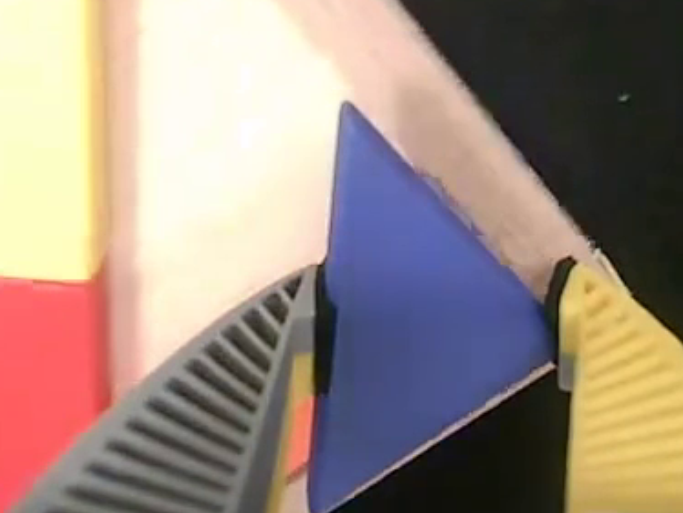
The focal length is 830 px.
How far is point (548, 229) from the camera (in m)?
0.143
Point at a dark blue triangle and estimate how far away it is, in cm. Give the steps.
Position in the image: (408, 271)
Edge pixels: (331, 309), (545, 320)
Span in the image = √((545 - 331)² + (320 - 309)²) = 214 px
Physical span ≈ 3.2 cm
Distance = focal length · physical span / span in the image = 830 · 3.2 / 214 = 12.4 cm
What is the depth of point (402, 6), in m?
0.126
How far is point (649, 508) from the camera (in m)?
0.082
